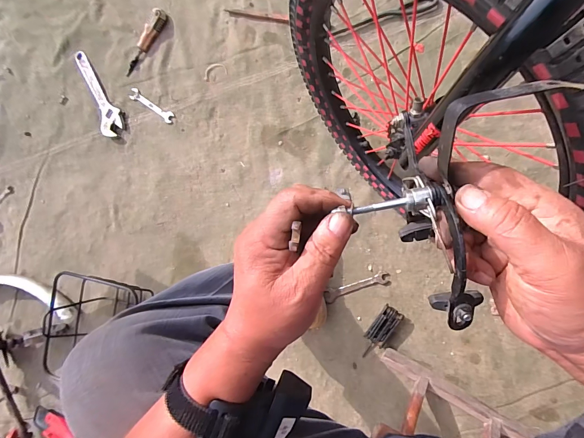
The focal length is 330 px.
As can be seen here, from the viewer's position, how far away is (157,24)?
0.855 metres

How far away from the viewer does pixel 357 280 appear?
71.6 cm

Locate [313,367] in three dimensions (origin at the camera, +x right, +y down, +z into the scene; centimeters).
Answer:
(5.0, 33.5, 72.9)

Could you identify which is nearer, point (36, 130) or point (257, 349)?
point (257, 349)

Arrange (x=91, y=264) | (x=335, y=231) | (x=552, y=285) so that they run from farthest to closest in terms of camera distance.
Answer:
(x=91, y=264) → (x=335, y=231) → (x=552, y=285)

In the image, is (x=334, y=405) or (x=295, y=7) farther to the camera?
(x=334, y=405)

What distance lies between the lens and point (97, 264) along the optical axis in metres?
0.923

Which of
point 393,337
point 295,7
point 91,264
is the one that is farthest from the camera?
point 91,264

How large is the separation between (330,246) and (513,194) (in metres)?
0.117

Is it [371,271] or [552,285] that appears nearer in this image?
[552,285]

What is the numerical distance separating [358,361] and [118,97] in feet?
2.885

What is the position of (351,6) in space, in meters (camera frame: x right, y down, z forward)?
(0.132, -0.456, 0.728)

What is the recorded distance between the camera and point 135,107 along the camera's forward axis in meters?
0.889

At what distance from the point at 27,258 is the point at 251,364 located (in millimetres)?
1051

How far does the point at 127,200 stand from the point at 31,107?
0.380 m

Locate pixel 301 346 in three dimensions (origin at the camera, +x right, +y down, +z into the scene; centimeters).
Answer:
(2.4, 29.4, 74.4)

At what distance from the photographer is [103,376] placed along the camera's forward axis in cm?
30.3

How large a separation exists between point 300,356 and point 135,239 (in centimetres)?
52.2

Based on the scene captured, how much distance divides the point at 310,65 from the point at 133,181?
0.583 meters

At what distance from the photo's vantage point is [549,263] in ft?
0.502

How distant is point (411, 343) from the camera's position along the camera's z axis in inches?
26.36

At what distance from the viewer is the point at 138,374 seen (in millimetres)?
304

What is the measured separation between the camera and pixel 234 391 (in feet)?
0.787
